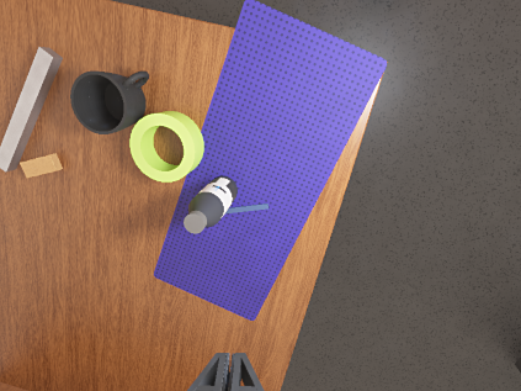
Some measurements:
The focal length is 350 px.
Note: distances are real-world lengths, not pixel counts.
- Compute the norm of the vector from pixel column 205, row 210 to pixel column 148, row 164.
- 16 cm
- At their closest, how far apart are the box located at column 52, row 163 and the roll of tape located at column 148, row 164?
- 18 cm
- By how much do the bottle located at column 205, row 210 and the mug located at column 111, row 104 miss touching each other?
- 16 cm
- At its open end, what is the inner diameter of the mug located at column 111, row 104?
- 8 cm
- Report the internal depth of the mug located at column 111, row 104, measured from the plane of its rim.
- 7 cm
